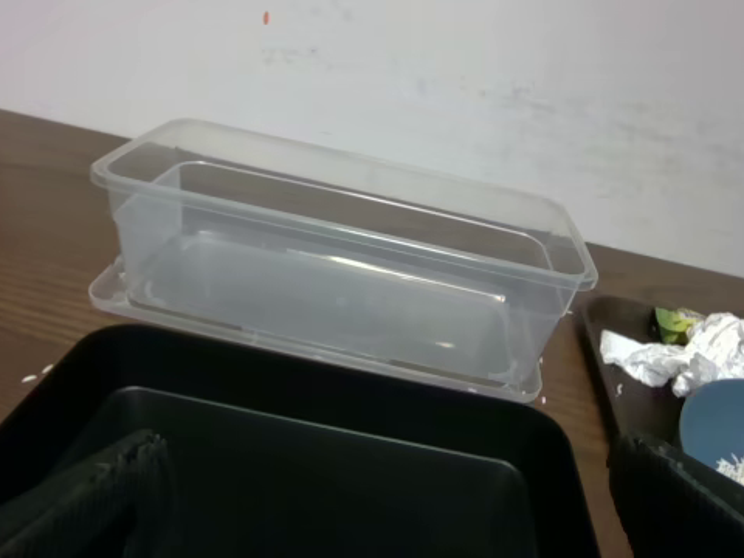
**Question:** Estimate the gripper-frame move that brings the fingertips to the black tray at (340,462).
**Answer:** left: 27 millimeters; down: 142 millimeters; forward: 136 millimeters

